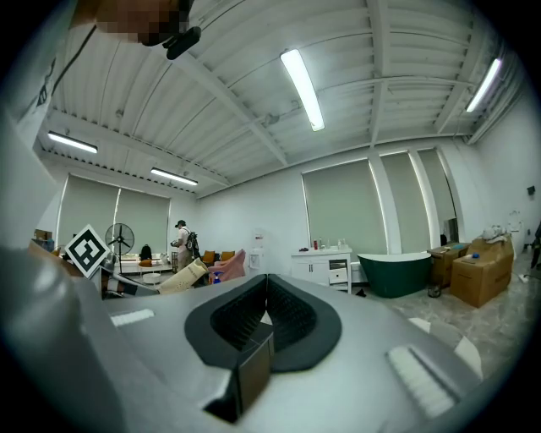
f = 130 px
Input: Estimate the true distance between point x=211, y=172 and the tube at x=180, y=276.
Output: 334cm
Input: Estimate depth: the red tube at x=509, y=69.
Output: Red tube not found
